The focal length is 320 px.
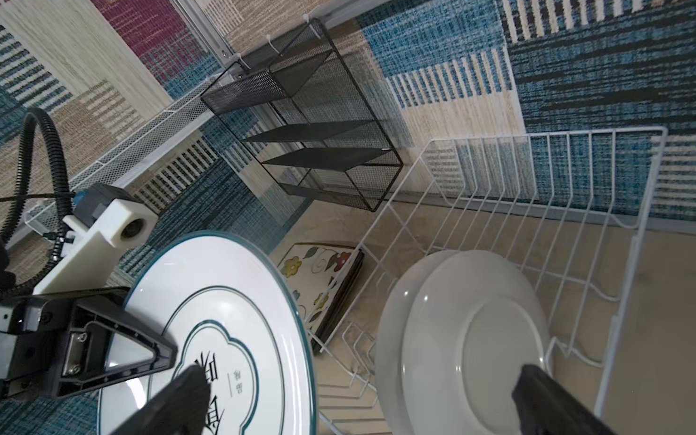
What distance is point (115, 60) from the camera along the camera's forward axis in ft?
2.20

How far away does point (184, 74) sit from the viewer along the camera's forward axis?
0.76 meters

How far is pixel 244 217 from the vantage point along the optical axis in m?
0.89

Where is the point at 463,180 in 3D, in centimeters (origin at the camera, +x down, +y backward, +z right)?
(-6.6, -58.5, 21.8)

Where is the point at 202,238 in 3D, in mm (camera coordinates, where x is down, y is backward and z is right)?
(13, -232, -102)

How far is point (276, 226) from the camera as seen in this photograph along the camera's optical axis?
0.95 meters

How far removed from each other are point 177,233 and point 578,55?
2.724ft

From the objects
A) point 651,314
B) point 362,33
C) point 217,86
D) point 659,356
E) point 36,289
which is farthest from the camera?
point 217,86

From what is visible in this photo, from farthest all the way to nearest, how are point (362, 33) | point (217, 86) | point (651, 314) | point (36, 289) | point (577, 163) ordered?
1. point (217, 86)
2. point (362, 33)
3. point (577, 163)
4. point (651, 314)
5. point (36, 289)

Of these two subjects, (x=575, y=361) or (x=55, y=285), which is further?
(x=575, y=361)

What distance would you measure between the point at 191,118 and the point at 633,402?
34.28 inches

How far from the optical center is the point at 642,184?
40.6 cm

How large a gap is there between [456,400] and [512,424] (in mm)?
63

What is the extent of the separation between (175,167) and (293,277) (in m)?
0.38

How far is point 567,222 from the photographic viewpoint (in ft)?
1.53

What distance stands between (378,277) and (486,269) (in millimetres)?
296

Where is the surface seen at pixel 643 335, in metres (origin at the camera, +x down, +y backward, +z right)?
(0.119, -0.332, 0.320)

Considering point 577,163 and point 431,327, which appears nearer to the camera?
point 431,327

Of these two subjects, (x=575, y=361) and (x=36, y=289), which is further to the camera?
(x=575, y=361)

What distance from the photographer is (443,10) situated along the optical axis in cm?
41.0

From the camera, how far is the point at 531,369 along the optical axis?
0.09 metres

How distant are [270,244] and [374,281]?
1.477 feet

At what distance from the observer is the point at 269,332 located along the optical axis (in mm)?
195
